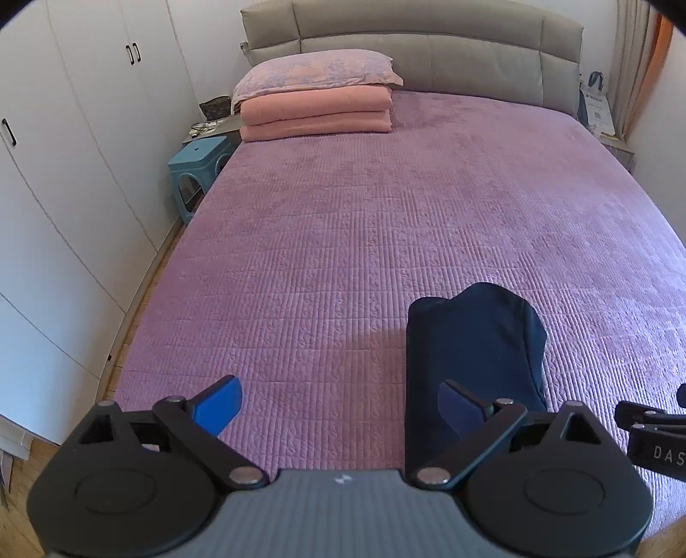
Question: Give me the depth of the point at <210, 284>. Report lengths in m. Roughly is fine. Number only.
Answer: 0.71

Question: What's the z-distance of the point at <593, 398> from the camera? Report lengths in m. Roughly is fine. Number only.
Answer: 0.44

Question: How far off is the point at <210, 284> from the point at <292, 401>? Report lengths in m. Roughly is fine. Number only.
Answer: 0.36

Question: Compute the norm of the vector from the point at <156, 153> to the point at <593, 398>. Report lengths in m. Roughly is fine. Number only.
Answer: 2.10

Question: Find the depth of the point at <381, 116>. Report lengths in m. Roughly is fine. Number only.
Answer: 1.11

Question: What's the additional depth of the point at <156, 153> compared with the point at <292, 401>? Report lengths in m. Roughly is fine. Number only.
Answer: 0.94

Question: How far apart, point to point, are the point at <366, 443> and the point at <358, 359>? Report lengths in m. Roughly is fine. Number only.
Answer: 0.15

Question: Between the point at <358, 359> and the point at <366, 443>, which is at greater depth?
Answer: point at <358, 359>

